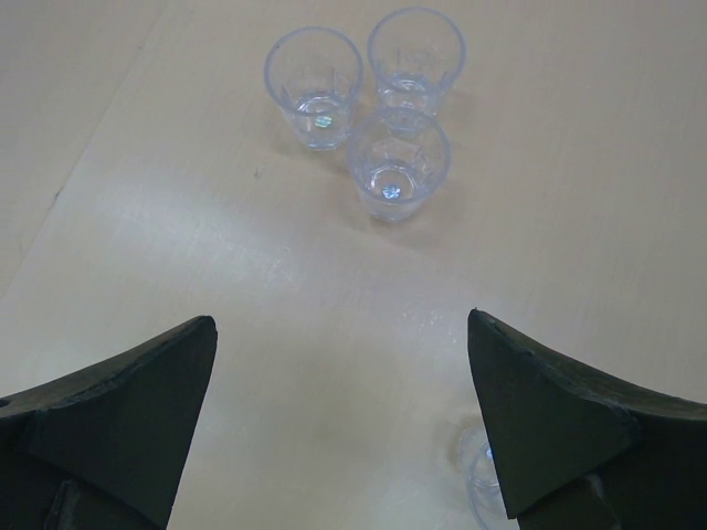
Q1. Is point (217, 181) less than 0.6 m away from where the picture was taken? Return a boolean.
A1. true

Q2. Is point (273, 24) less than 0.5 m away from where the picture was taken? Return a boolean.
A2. true

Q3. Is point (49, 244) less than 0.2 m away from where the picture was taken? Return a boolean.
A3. false

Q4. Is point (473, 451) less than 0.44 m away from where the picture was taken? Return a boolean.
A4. true

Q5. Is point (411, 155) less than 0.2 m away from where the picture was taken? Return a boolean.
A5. false

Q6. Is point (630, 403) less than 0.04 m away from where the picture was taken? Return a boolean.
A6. false

